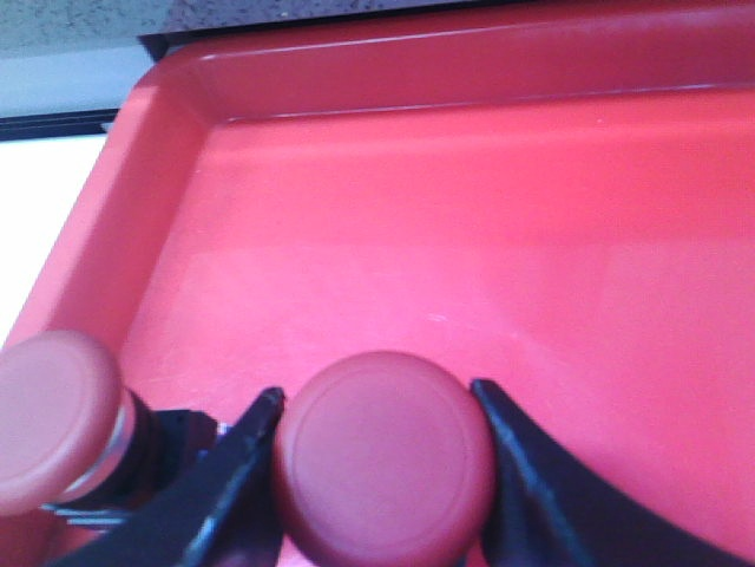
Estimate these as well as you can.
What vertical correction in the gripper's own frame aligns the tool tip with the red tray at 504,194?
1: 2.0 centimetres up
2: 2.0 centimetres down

1

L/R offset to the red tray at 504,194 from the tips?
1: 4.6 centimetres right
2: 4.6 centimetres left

1

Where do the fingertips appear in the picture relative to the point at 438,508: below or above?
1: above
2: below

1

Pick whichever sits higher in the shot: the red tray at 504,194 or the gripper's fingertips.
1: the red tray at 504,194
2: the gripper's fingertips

1

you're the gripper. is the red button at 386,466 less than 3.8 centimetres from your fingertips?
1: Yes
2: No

1

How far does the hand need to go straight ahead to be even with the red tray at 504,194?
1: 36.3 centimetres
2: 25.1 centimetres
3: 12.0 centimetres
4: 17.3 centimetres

3

